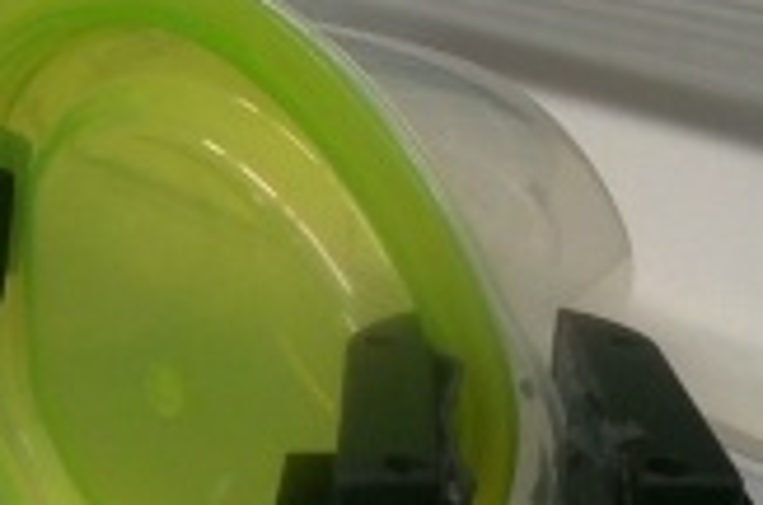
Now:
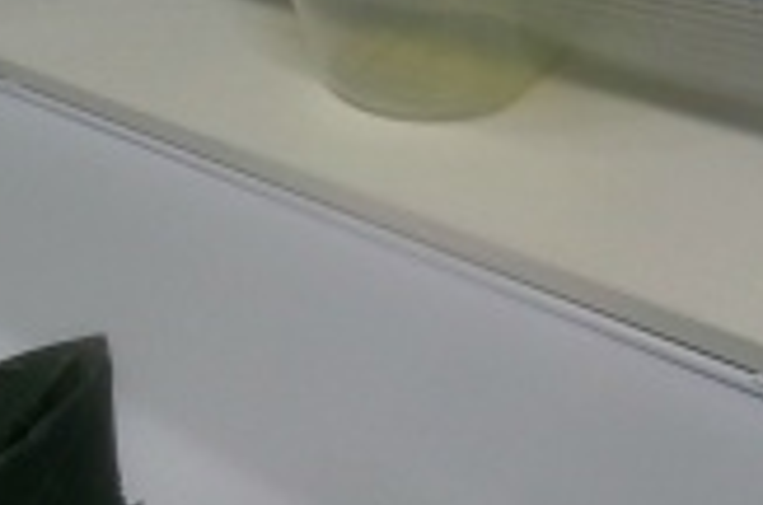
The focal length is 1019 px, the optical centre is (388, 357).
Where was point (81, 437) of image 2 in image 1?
on the gripper
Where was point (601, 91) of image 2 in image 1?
out of view
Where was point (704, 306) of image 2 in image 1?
out of view
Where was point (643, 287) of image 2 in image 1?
out of view
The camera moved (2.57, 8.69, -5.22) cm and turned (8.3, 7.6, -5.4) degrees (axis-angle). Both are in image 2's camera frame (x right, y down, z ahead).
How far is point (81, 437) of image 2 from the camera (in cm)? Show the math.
In image 1: it moves with the camera, so can't triangulate
Depth by eye ≈ 8.4 cm
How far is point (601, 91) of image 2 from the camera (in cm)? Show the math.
In image 1: out of view, so can't triangulate
Depth by eye ≈ 31.0 cm
